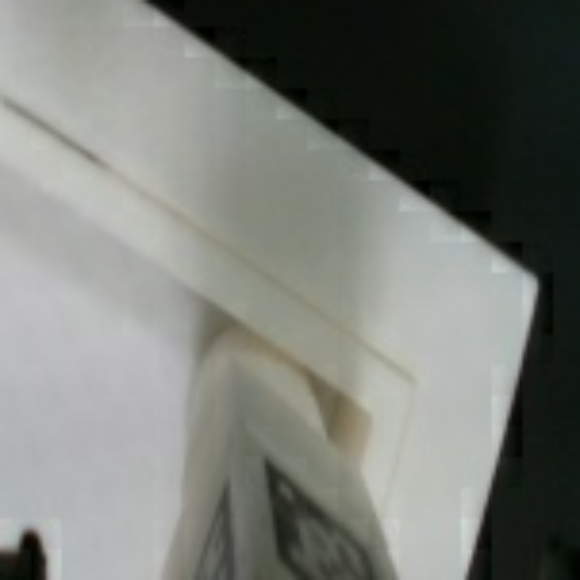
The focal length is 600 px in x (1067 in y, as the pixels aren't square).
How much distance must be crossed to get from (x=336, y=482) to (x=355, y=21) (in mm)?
74

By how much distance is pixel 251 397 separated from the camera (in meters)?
0.109

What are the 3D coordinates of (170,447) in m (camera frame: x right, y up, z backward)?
(-0.030, -0.022, -0.151)

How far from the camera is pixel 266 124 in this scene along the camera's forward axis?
0.392 ft

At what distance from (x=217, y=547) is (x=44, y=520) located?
0.085 m

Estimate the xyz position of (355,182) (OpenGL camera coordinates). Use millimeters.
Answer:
(13, 12, -123)

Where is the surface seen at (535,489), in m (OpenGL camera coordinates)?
(0.064, -0.030, -0.165)

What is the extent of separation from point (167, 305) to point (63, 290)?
0.082 ft

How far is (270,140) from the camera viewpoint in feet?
0.394

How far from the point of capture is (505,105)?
0.153 meters

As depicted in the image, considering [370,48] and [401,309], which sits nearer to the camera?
[401,309]

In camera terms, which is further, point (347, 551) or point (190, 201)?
point (190, 201)

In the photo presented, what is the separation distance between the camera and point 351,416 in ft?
0.429

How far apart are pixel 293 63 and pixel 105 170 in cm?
5.1

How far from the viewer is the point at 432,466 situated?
132mm

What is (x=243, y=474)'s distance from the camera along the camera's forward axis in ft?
0.273

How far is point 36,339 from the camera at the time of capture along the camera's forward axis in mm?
144

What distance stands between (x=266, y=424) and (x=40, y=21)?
0.061 m

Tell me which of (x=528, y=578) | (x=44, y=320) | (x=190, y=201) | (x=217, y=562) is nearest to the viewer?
(x=217, y=562)

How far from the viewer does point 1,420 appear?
14.5 cm

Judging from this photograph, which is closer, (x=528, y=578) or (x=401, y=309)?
(x=401, y=309)

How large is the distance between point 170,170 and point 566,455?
113mm

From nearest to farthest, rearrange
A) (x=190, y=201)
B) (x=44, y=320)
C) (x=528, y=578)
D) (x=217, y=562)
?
1. (x=217, y=562)
2. (x=190, y=201)
3. (x=44, y=320)
4. (x=528, y=578)
